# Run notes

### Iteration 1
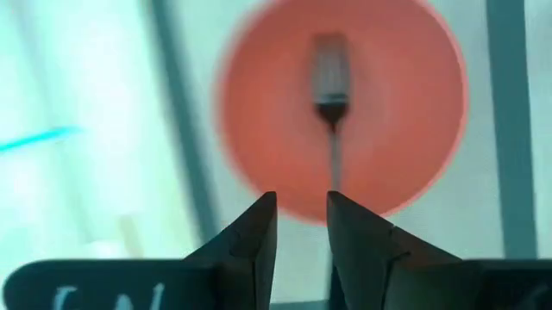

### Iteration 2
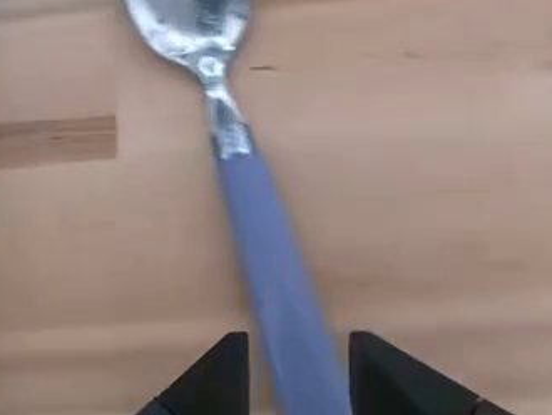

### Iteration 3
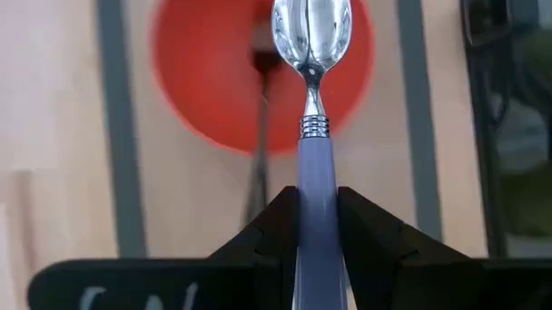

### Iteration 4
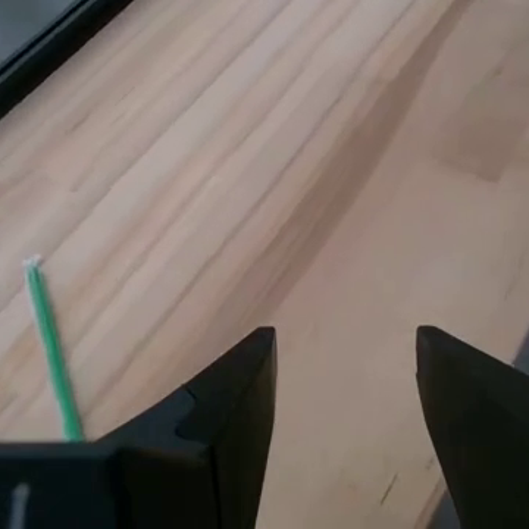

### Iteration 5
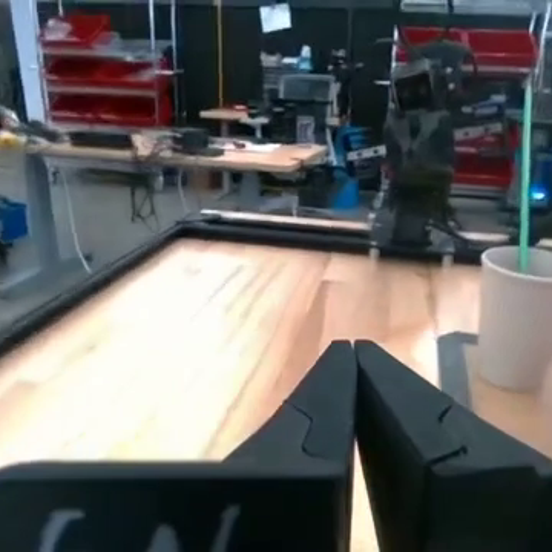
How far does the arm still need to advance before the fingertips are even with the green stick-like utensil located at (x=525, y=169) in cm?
About 39.4cm.

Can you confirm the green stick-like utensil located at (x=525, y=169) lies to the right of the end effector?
Yep.

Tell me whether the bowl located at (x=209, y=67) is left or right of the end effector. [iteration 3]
Left.

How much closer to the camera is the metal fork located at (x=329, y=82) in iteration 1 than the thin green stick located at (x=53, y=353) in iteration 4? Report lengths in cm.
4.0cm.

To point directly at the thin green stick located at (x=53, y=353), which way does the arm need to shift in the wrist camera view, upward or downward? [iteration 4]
Down.

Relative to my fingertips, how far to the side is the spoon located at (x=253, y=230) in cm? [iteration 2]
Left by 1.0cm.

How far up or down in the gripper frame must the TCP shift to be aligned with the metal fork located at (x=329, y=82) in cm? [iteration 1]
Up by 3.7cm.

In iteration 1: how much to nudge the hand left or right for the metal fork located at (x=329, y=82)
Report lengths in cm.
Right by 2.9cm.

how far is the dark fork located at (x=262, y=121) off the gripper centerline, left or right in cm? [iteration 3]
Left by 3.3cm.

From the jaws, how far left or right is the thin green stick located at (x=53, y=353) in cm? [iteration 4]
Left by 14.6cm.

